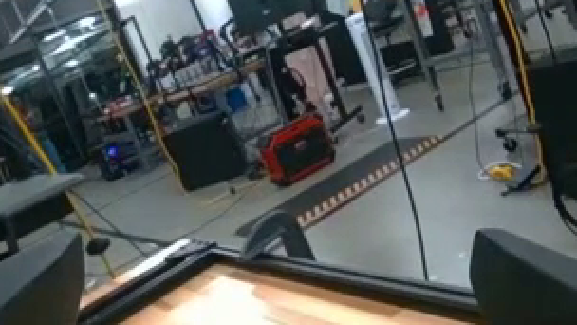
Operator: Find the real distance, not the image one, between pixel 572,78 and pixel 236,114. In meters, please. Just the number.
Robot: 3.52
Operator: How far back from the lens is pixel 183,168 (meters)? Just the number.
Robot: 4.97
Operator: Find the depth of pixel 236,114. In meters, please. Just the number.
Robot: 5.50
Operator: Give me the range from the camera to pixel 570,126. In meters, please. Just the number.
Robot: 2.35
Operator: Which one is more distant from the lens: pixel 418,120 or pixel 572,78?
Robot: pixel 418,120
